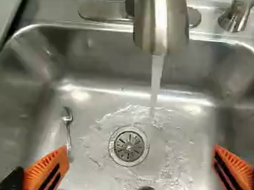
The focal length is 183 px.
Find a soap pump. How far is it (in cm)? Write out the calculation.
Pixel: (239, 11)
Edge pixels: (230, 6), (247, 18)
Size in pixels = √((247 − 230)² + (18 − 6)²) = 21 px
Physical size ≈ 4.1 cm
Depth = focal length × physical size ÷ size in pixels = 183 × 4.1 ÷ 21 = 35.7 cm
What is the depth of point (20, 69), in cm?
40.8
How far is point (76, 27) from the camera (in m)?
0.39
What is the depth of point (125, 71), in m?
0.50
